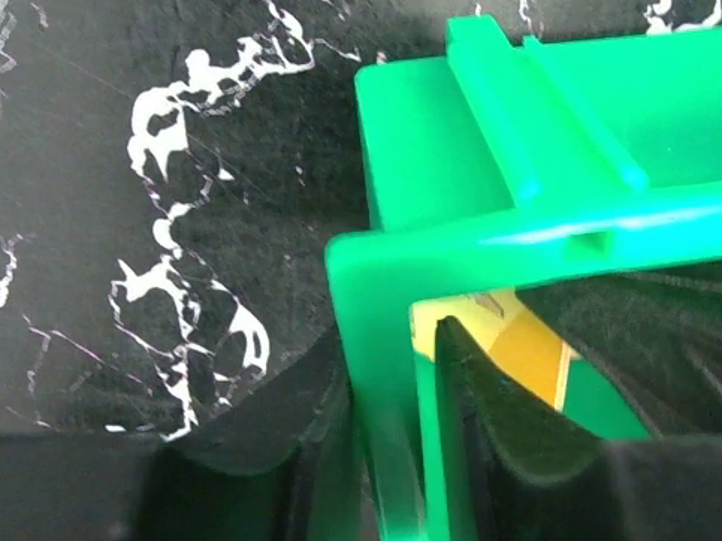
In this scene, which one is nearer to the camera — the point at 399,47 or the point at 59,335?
the point at 399,47

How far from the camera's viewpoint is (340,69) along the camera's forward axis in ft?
0.598

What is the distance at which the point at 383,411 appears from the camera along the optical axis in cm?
12.1

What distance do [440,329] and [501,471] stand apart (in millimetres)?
72

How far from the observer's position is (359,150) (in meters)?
0.193

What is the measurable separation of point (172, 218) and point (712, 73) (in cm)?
15.5

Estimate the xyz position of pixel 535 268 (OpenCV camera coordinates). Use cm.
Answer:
(2.8, 0.0, 10.3)

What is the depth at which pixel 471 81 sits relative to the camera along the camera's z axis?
13.9 cm

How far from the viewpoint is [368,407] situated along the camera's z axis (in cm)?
12.0

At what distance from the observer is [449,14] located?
0.572 feet

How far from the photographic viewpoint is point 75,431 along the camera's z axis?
244mm

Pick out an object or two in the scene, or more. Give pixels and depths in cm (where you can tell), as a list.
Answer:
- orange-yellow card (529,351)
- green wall (371,334): 11.0 cm

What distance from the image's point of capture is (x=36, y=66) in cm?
18.4

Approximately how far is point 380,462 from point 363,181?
0.095 metres

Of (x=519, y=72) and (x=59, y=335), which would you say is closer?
(x=519, y=72)

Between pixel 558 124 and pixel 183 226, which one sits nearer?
pixel 558 124

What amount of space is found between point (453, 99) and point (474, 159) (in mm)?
29

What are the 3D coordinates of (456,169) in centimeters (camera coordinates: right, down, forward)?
(1.9, -2.0, 12.6)
